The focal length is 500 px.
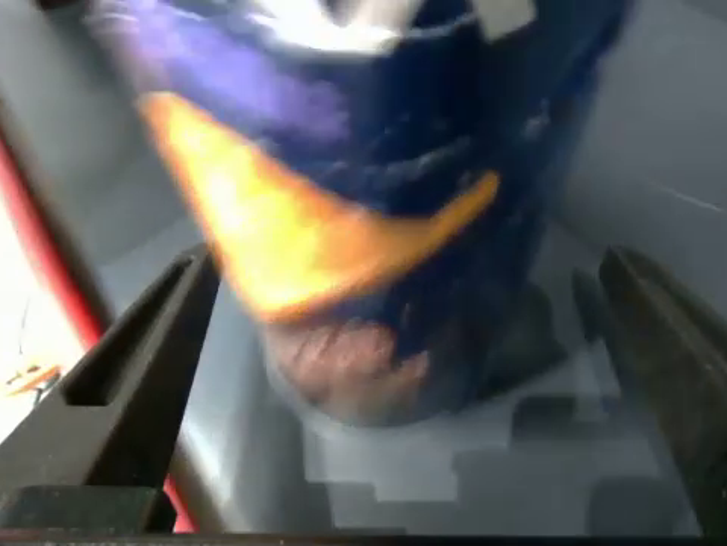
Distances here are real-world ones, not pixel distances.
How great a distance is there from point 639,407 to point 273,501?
0.114 metres

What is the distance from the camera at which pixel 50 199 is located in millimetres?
198

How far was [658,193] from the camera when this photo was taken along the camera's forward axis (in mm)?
179

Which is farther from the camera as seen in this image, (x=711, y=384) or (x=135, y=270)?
(x=135, y=270)

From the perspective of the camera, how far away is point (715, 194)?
0.578 feet

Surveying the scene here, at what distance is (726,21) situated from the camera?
211 millimetres

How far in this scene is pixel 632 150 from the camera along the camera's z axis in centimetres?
18.8

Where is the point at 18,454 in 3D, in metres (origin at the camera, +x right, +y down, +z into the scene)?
(-0.047, 0.025, 0.069)

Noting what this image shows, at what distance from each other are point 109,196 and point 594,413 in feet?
0.620

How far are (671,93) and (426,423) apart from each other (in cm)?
16.9

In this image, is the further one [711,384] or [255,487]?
[255,487]

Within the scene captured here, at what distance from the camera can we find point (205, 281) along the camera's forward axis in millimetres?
111

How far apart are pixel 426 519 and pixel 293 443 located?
0.141ft

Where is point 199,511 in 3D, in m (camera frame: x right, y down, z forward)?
(-0.046, 0.067, 0.140)

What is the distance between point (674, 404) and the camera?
90 millimetres

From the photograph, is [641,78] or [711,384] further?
[641,78]

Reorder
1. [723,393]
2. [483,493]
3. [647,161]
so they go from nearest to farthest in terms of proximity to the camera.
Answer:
1. [723,393]
2. [483,493]
3. [647,161]

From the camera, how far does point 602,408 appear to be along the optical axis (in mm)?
150

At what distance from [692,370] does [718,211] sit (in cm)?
12.0

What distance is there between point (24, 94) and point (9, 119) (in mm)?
15

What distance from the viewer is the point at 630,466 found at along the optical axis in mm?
140

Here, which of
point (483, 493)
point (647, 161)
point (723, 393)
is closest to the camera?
point (723, 393)

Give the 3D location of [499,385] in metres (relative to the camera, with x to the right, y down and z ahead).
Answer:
(0.042, 0.035, 0.153)
